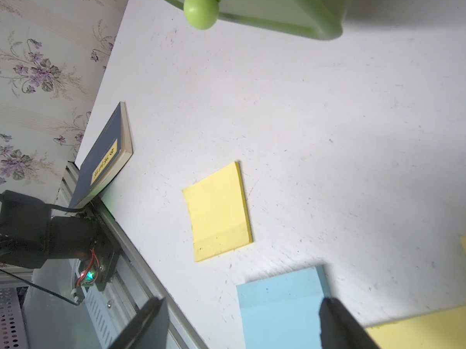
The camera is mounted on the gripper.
Suppose the image is rotated so its right edge becomes the top edge. Would the light blue sticky note at (280, 301) be below or above the round light-green knob?
Answer:
above
If your gaze crosses the photo side to side and lands on the round light-green knob later than the light blue sticky note at (280, 301), which edge is it heading toward, right or left?
Answer:
left
If the gripper traveled in a straight line from the camera to each object, which trip would be longer, the yellow sticky note at (215, 197) or the round light-green knob?
Answer:
the yellow sticky note
